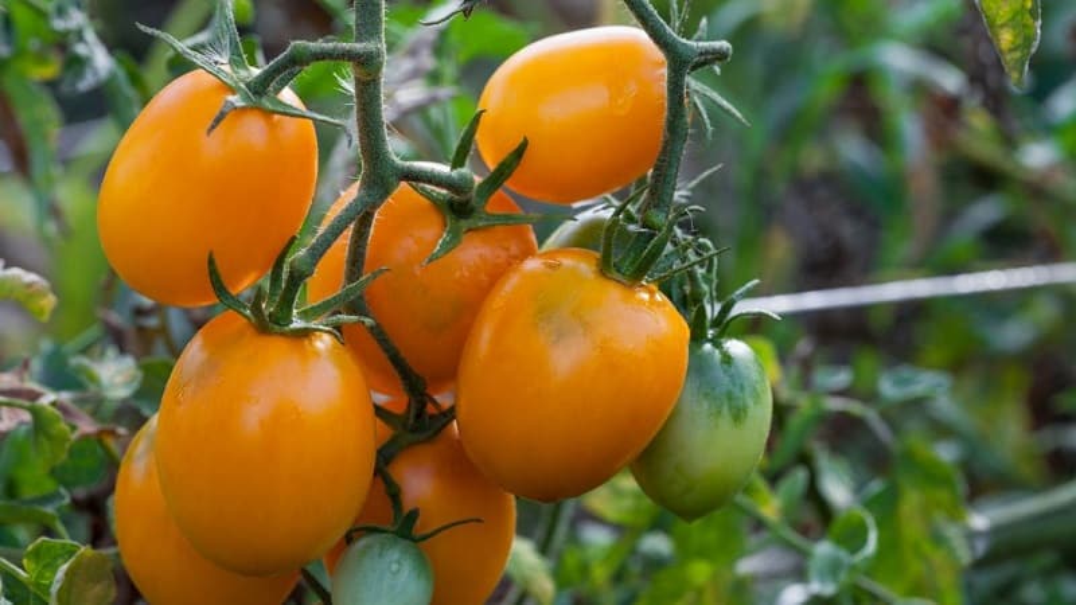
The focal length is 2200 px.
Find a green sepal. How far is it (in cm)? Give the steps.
Position in the image: (339, 297)
Edges: (300, 317), (386, 269)
Size in the image = √((386 − 300)² + (317 − 269)²) = 98 px
Physical size ≈ 2.3 cm
Depth = focal length × physical size / size in the image = 2200 × 2.3 / 98 = 51.6 cm
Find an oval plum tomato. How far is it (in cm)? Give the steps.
Position in the image: (264, 444)
Edges: (261, 334), (269, 573)
Size in the image = √((269 − 261)² + (573 − 334)²) = 239 px
Physical size ≈ 5.6 cm
Depth = focal length × physical size / size in the image = 2200 × 5.6 / 239 = 51.5 cm
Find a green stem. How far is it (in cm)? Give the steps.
Position in the image: (305, 59)
Edges: (246, 84), (371, 45)
Size in the image = √((371 − 246)² + (84 − 45)²) = 131 px
Physical size ≈ 3.0 cm
Depth = focal length × physical size / size in the image = 2200 × 3.0 / 131 = 50.4 cm
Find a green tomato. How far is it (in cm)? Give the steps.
Position in the image: (709, 432)
Edges: (673, 511), (747, 346)
Size in the image = √((747 − 673)² + (511 − 346)²) = 181 px
Physical size ≈ 4.6 cm
Depth = focal length × physical size / size in the image = 2200 × 4.6 / 181 = 55.9 cm
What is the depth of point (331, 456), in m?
0.510
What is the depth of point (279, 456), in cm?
50.7
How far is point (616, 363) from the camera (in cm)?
52.1
